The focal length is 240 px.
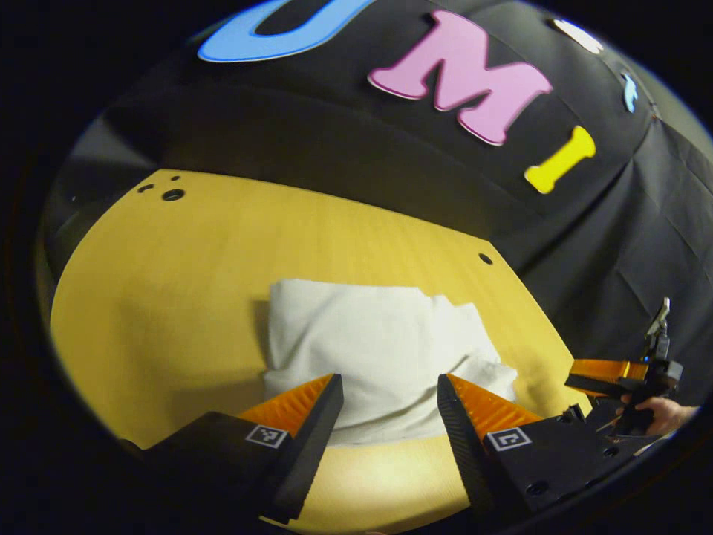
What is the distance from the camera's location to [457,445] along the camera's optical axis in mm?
68

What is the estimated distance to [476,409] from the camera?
78 millimetres

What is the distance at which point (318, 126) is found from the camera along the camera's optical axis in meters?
0.355

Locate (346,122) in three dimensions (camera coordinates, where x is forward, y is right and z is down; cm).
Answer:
(35.0, -2.9, -29.2)

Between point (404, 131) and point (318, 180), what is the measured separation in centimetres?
21.7

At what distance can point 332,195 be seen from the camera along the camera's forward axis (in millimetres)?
532

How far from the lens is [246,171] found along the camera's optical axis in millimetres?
438

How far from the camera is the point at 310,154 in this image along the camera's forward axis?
0.414 m

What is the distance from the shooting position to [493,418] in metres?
0.066

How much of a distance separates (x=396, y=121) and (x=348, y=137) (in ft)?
0.307

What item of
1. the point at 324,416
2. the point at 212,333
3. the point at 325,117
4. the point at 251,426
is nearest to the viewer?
the point at 251,426

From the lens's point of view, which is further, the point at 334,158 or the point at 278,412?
the point at 334,158

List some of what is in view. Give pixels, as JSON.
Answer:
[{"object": "white trousers", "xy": [379, 349]}, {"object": "yellow wooden table", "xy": [164, 297]}]

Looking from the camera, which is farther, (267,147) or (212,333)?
(267,147)

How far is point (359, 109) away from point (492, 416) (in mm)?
466

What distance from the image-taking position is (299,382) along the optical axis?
0.613ft

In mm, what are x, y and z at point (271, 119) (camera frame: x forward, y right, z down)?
(323, -163, -292)

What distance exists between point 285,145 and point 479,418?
1.625 feet
